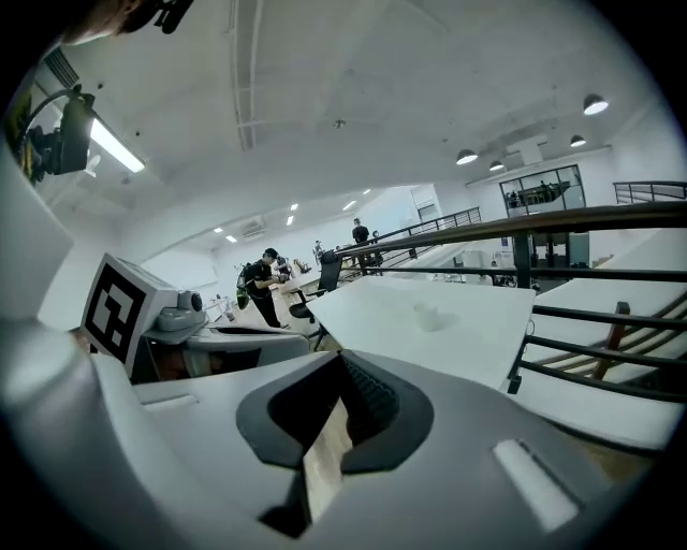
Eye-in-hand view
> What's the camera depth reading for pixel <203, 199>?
Approximately 210cm.
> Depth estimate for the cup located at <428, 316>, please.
It's about 48cm away.
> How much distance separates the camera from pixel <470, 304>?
Estimated at 50cm.
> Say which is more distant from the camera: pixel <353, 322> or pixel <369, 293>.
Pixel <369, 293> is the more distant one.
